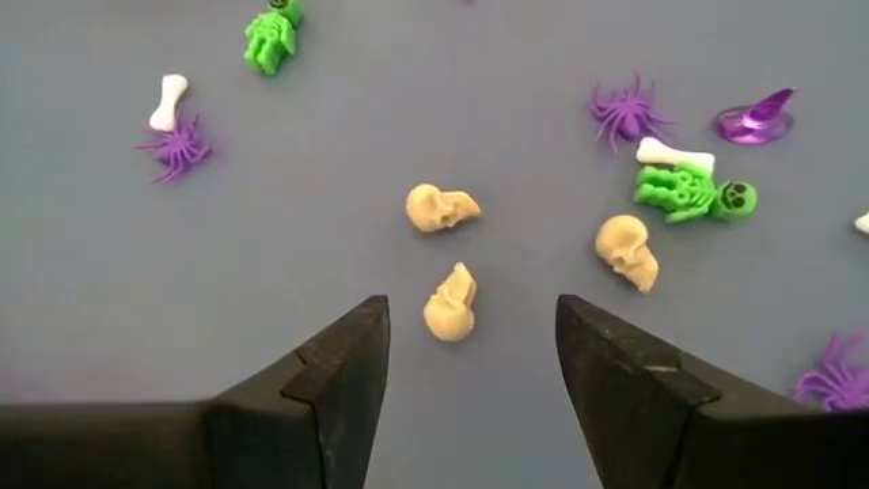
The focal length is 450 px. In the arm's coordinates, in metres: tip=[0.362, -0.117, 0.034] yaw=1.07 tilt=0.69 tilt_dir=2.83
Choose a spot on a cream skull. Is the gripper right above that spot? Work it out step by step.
Cream skull: pixel (448, 304)
Spot straight below the gripper: (482, 337)
Offset right in the picture ~ -0.010 m
Offset up in the picture ~ 0.009 m
Picture right, in the arm's axes = (cos(yaw), sin(yaw)) = (cos(1.07), sin(1.07)) = (0.480, 0.877)
Picture up, in the arm's axes = (-sin(yaw), cos(yaw)) = (-0.877, 0.480)
Move = offset right * picture right + offset up * picture up = -0.010 * (0.480, 0.877) + 0.009 * (-0.877, 0.480) = (-0.013, -0.004) m
Goal = tip + move = (0.362, -0.117) + (-0.013, -0.004) = (0.349, -0.121) m
Length of the move = sqrt((-0.013)**2 + (-0.004)**2) = 0.014 m
Lined up (within 0.02 m)? 0.014 < 0.02, so yes
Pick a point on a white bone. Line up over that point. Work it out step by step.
White bone: pixel (676, 154)
Spot straight below the gripper: (482, 337)
Offset right in the picture ~ 0.068 m
Offset up in the picture ~ 0.060 m
Picture right, in the arm's axes = (cos(yaw), sin(yaw)) = (cos(1.07), sin(1.07)) = (0.480, 0.877)
Picture up, in the arm's axes = (-sin(yaw), cos(yaw)) = (-0.877, 0.480)
Move = offset right * picture right + offset up * picture up = 0.068 * (0.480, 0.877) + 0.060 * (-0.877, 0.480) = (-0.020, 0.088) m
Goal = tip + move = (0.362, -0.117) + (-0.020, 0.088) = (0.342, -0.029) m
Length of the move = sqrt((-0.020)**2 + 0.088**2) = 0.090 m
Already lined up (within 0.02 m)? 0.090 >= 0.02, so no
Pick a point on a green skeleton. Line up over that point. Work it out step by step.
Green skeleton: pixel (694, 194)
Spot straight below the gripper: (482, 337)
Offset right in the picture ~ 0.069 m
Offset up in the picture ~ 0.043 m
Picture right, in the arm's axes = (cos(yaw), sin(yaw)) = (cos(1.07), sin(1.07)) = (0.480, 0.877)
Picture up, in the arm's axes = (-sin(yaw), cos(yaw)) = (-0.877, 0.480)
Move = offset right * picture right + offset up * picture up = 0.069 * (0.480, 0.877) + 0.043 * (-0.877, 0.480) = (-0.005, 0.081) m
Goal = tip + move = (0.362, -0.117) + (-0.005, 0.081) = (0.357, -0.036) m
Length of the move = sqrt((-0.005)**2 + 0.081**2) = 0.081 m
Already lined up (within 0.02 m)? 0.081 >= 0.02, so no
